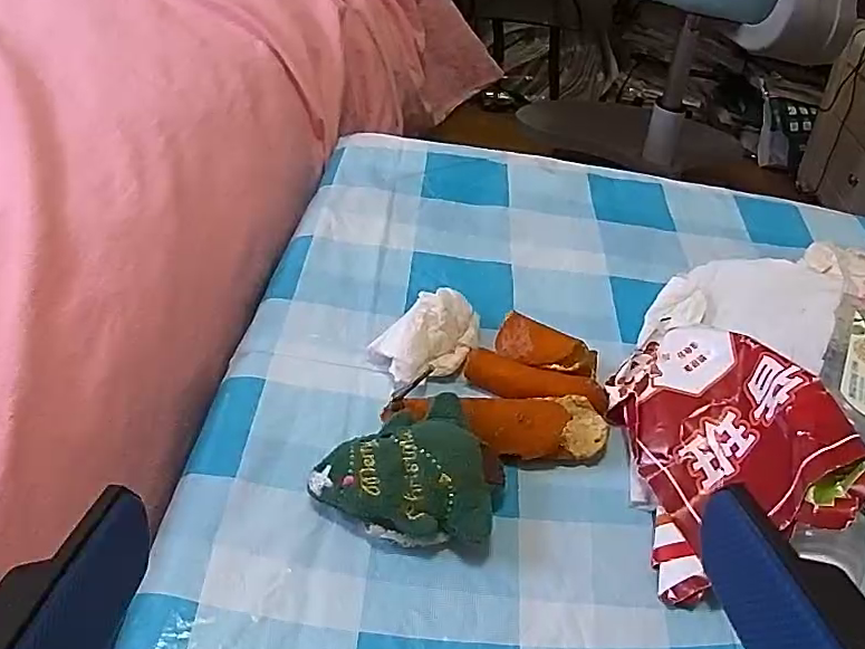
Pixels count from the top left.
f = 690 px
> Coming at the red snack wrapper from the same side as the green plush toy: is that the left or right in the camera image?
left
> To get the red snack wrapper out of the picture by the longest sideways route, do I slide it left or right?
left
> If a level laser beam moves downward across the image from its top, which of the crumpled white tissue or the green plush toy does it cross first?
the crumpled white tissue
